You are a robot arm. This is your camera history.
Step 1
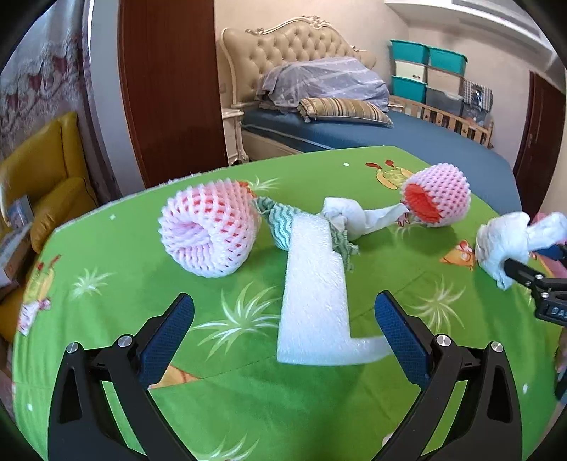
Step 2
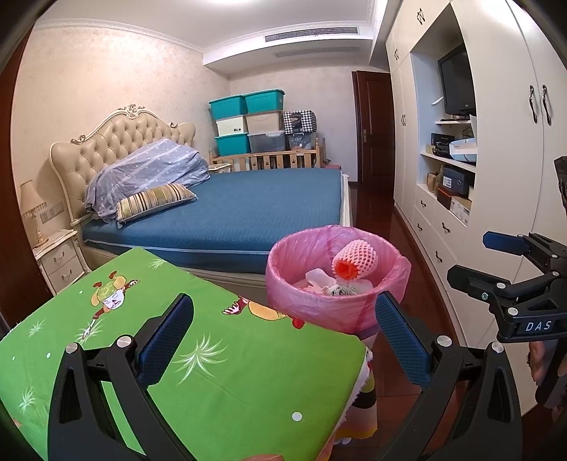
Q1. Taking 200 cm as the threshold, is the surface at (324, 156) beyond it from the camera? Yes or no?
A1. yes

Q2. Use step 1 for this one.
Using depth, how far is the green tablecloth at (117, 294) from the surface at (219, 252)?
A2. around 13.0 cm

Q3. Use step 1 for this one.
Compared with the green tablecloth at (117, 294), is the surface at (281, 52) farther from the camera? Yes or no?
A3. yes

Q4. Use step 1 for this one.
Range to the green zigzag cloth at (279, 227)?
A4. around 17.8 cm

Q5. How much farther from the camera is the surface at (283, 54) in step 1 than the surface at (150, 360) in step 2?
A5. 140.1 cm

